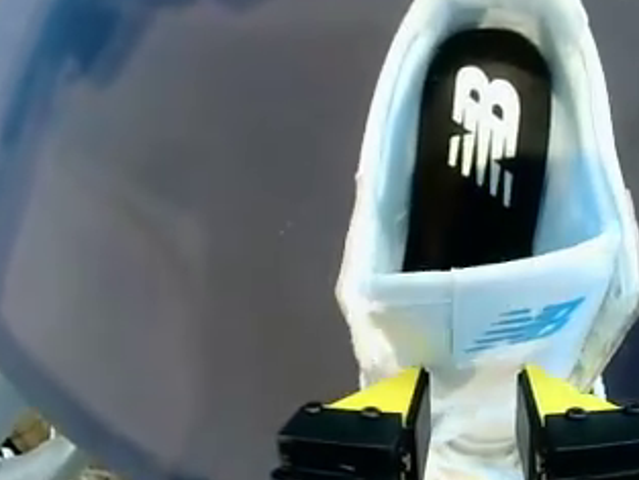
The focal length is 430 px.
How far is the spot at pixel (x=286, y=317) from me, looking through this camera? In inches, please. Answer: It's 10.1 inches away.
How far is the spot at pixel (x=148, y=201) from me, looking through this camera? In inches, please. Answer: It's 11.6 inches away.
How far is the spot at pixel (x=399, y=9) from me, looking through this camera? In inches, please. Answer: It's 8.7 inches away.
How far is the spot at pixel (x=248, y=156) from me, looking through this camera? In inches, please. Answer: It's 10.3 inches away.
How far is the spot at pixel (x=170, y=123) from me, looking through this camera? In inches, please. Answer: It's 11.2 inches away.
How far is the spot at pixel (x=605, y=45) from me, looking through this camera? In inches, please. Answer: It's 7.0 inches away.
